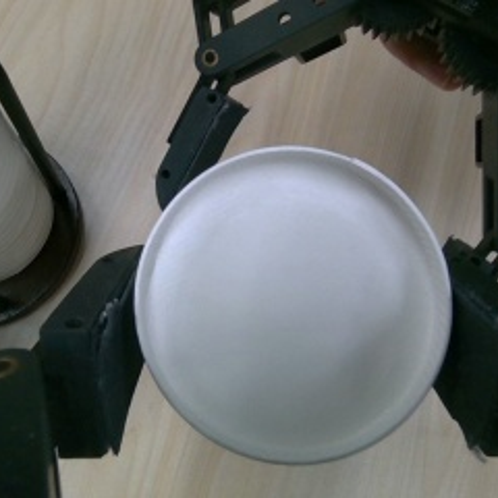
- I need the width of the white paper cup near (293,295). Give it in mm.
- Maybe 58 mm.
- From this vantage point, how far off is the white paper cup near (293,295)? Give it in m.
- About 0.085 m from the camera.
